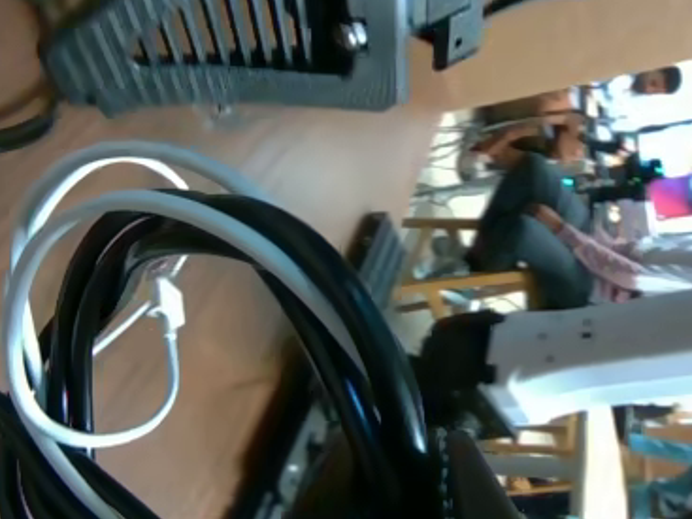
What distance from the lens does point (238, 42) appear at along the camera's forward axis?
135 millimetres

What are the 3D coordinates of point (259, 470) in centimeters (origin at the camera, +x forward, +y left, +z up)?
(43.8, 5.9, -14.8)

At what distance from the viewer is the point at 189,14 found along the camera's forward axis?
12.5cm

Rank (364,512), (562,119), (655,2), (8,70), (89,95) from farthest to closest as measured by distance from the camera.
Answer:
(562,119) → (655,2) → (8,70) → (89,95) → (364,512)

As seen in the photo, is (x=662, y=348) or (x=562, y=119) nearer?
(x=662, y=348)

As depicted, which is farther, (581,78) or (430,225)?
(430,225)

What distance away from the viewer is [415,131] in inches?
30.42

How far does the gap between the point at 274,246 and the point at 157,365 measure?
0.305 m

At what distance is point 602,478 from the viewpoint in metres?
1.657

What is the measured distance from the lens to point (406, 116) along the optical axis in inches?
29.60

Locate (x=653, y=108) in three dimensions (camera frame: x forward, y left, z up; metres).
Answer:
(3.044, -1.608, 0.790)

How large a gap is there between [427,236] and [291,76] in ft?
7.385

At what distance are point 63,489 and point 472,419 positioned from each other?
1.036 ft

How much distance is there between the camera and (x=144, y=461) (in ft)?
1.167

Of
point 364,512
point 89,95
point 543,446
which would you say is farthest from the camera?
point 543,446

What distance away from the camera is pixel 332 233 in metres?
0.563

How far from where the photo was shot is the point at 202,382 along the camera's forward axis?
0.401 meters

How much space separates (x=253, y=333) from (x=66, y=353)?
0.317 metres

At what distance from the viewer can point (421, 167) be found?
0.774 metres

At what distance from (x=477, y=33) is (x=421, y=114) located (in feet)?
2.118

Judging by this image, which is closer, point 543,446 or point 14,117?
point 14,117

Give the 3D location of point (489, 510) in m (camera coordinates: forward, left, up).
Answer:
(0.067, -0.016, -0.028)

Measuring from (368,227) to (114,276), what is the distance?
510 millimetres
